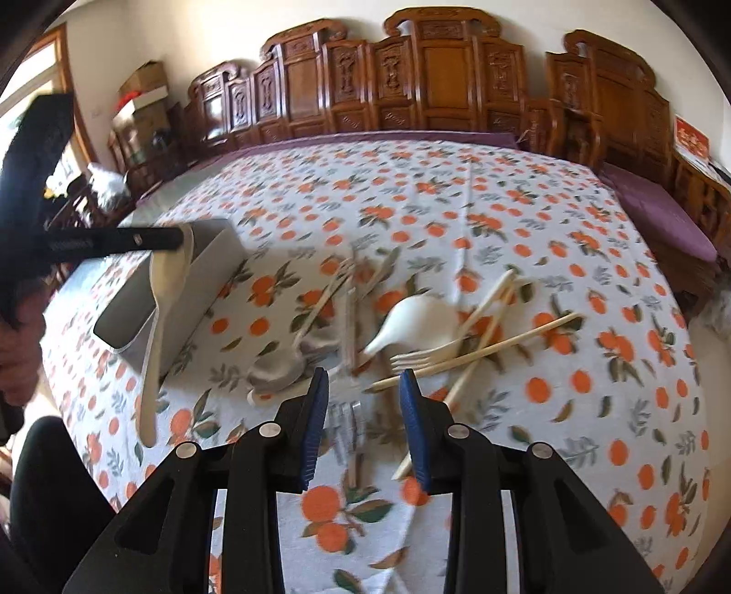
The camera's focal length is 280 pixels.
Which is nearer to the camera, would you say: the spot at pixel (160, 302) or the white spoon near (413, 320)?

spot at pixel (160, 302)

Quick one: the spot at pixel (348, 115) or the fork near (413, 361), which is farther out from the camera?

spot at pixel (348, 115)

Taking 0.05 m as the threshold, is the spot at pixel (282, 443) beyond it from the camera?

Yes.

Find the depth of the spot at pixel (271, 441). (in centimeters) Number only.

6.8

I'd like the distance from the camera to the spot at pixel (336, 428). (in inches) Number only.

7.0

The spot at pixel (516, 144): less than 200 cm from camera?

Yes.

